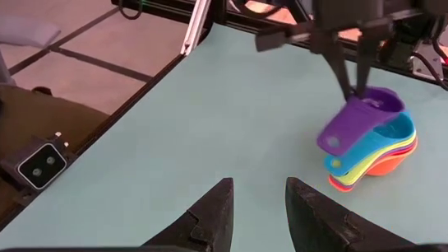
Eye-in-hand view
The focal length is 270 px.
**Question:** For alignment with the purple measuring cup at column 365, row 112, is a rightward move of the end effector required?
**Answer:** Yes.

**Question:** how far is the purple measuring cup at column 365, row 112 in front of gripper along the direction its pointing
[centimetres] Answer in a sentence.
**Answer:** The along-axis distance from the fingertips to the purple measuring cup at column 365, row 112 works out to 17.5 cm.

